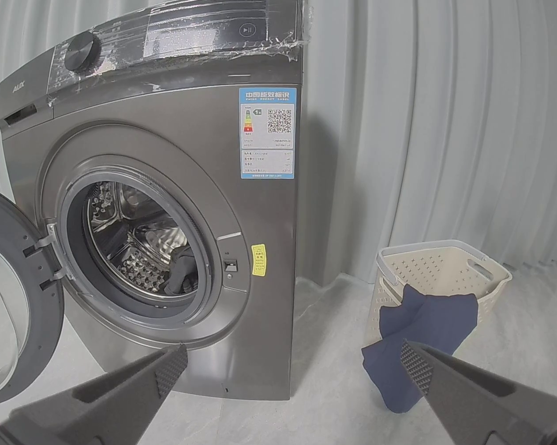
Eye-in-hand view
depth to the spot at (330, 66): 0.66 meters
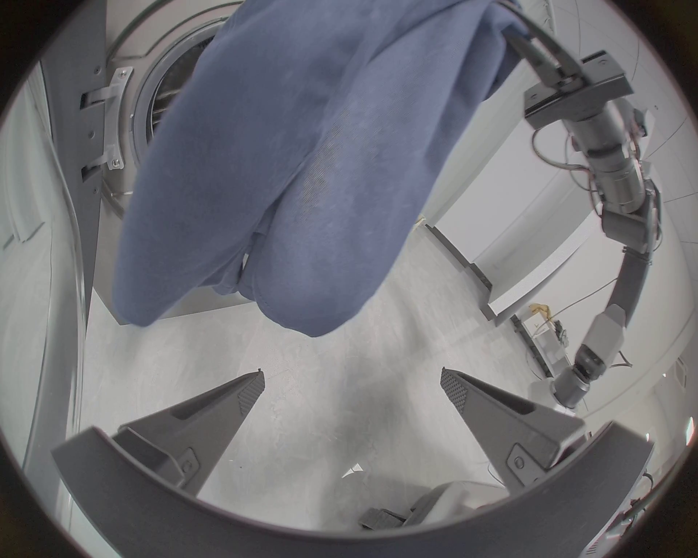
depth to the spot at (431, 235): 2.32 meters
